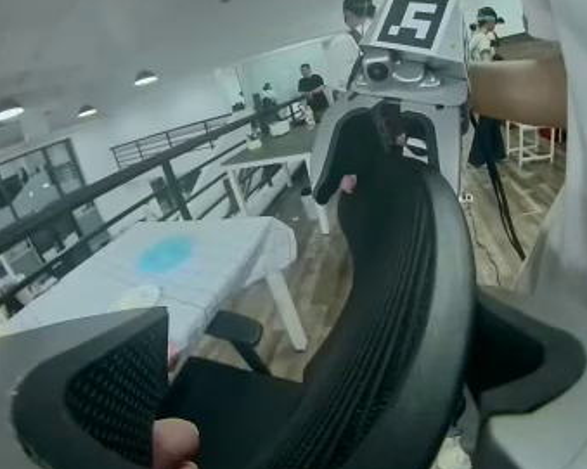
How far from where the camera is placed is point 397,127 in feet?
0.728

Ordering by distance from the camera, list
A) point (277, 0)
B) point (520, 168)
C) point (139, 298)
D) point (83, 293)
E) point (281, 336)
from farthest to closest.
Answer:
point (277, 0), point (520, 168), point (281, 336), point (83, 293), point (139, 298)

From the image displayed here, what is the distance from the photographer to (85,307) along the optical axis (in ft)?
2.524

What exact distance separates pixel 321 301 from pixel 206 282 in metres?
0.991

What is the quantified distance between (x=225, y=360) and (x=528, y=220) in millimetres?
2197

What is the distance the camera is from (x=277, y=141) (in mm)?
2347

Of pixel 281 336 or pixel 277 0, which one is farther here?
pixel 277 0

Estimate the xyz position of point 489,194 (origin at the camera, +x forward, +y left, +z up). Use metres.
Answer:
(1.951, -1.707, 0.266)

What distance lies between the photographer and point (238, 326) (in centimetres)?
68.2

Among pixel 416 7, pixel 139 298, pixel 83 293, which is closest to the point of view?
pixel 416 7

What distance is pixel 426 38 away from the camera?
0.506 ft

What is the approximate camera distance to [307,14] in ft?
13.171

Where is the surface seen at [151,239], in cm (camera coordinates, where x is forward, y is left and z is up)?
(110.2, 61.8, -4.4)

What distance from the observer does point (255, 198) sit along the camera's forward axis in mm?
2932

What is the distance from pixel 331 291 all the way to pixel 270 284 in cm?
62.8

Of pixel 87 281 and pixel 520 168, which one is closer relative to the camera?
pixel 87 281

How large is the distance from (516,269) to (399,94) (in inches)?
65.25

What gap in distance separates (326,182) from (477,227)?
77.40 inches

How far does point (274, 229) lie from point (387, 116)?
824mm

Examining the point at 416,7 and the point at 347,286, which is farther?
the point at 347,286

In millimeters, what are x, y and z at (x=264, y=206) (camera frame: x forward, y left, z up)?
(2798, 315, 288)

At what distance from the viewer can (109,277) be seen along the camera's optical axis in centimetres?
89.7

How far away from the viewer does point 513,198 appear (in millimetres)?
1790
